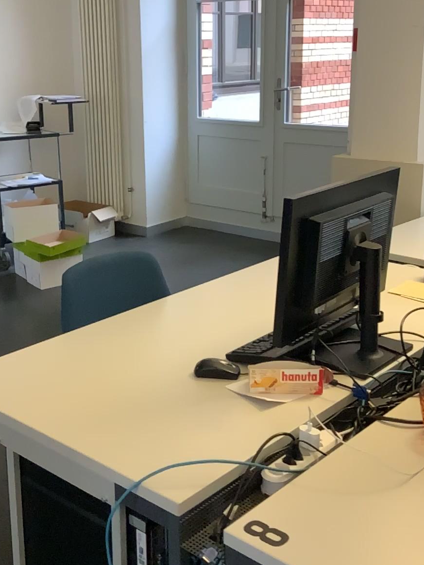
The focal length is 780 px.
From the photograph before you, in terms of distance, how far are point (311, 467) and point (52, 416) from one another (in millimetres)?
571

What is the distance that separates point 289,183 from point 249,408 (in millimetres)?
3387

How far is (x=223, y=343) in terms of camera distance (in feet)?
6.93

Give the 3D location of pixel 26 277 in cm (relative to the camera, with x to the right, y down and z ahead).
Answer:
(-118, -3, 493)

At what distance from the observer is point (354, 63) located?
3.69 m

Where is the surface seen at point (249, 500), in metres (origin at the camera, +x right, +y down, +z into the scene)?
(0.07, 0.41, 1.52)

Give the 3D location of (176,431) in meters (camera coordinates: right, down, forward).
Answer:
(-0.07, 0.31, 1.64)

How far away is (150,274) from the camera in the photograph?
2.52 metres

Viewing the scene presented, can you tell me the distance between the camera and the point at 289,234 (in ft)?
5.89

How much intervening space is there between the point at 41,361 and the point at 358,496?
899mm

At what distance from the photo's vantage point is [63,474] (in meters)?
1.64

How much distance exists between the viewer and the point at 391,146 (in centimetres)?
364

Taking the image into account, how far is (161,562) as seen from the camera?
155 cm

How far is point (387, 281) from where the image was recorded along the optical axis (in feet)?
8.49

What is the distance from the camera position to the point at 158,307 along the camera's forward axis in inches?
93.6
